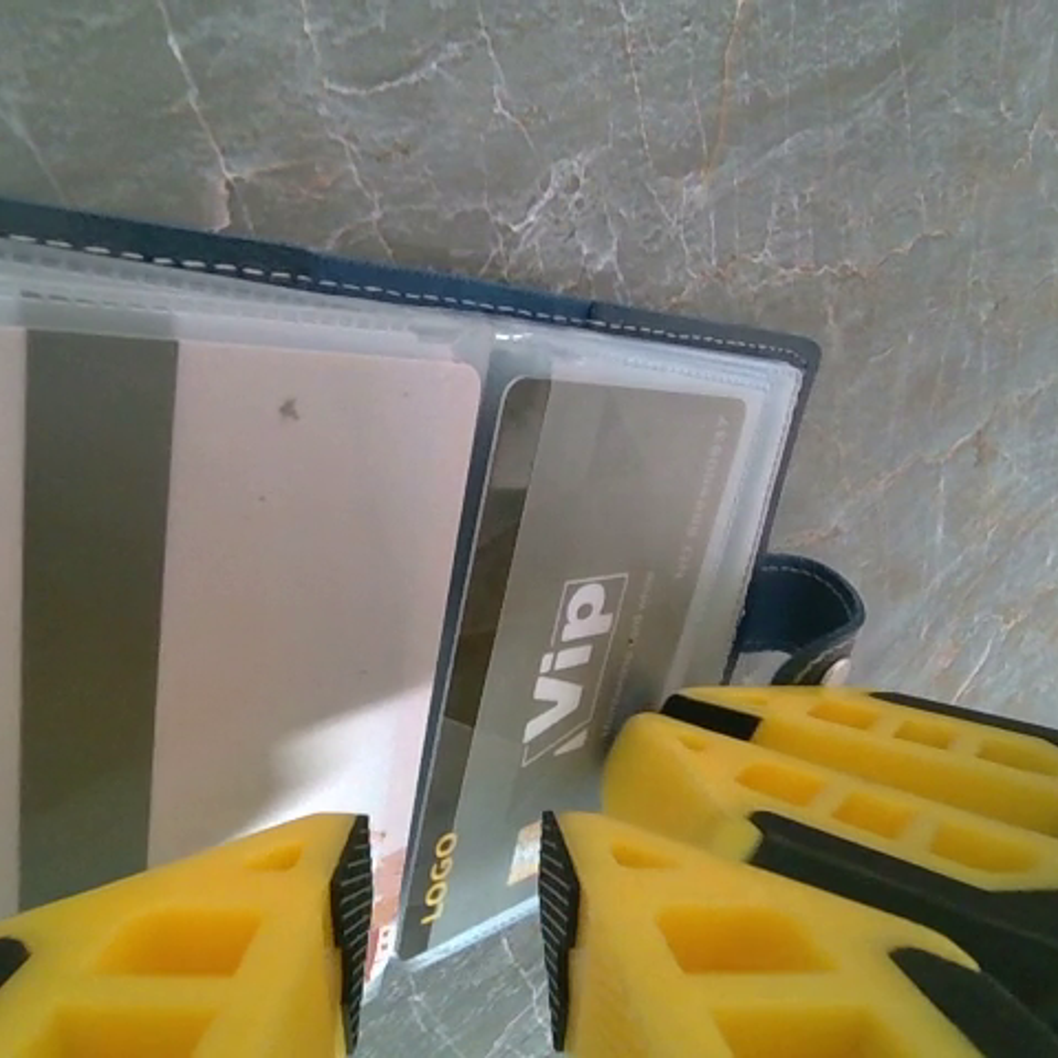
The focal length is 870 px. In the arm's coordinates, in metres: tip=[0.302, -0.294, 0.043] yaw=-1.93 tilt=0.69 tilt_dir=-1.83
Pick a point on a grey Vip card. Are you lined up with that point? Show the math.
Grey Vip card: at (609, 474)
Going straight down, the gripper lands at: (350, 760)
Gap right in the picture: about 0.045 m
Gap up in the picture: about 0.029 m
Picture right, in the arm's axes = (cos(yaw), sin(yaw)) = (cos(-1.93), sin(-1.93)) = (-0.352, -0.936)
Picture up, in the arm's axes = (-sin(yaw), cos(yaw)) = (0.936, -0.352)
Move = gap right * picture right + gap up * picture up = 0.045 * (-0.352, -0.936) + 0.029 * (0.936, -0.352) = (0.011, -0.052) m
New position = tip + move = (0.302, -0.294) + (0.011, -0.052) = (0.313, -0.346) m
Length of the move = sqrt(0.011^2 + (-0.052)^2) = 0.053 m
Lined up (within 0.02 m)? 0.053 >= 0.02, so no
